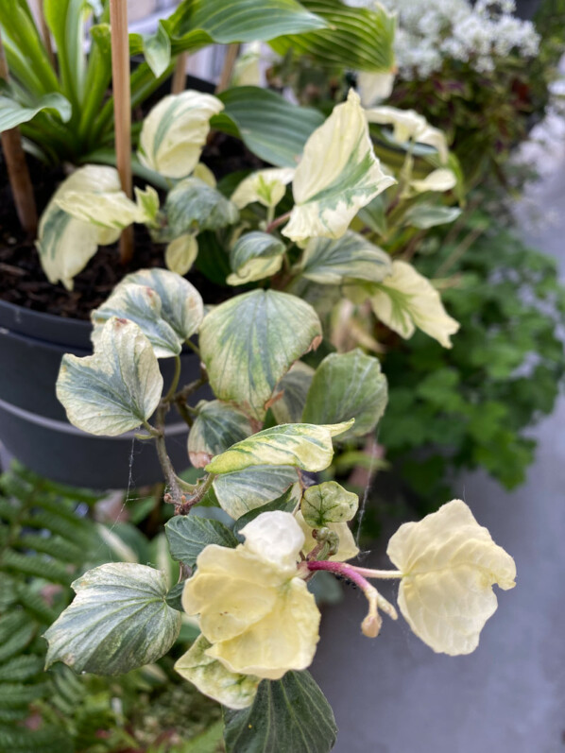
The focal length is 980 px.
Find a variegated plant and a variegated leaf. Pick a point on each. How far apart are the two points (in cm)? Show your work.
Variegated plant: at (257, 500), depth ≈ 53.3 cm
Variegated leaf: at (335, 175), depth ≈ 63.8 cm
Offset across the image ≈ 20.3 cm
Depth offset = 63.8 - 53.3 = 10.5 cm
Total distance = √(offset across the image² + depth offset²) = √(20.3² + 10.5²) = 22.9 cm
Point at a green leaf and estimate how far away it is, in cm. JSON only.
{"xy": [282, 449], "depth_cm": 47.5}
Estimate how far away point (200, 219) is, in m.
0.700
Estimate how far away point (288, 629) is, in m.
0.446
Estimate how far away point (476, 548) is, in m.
0.469
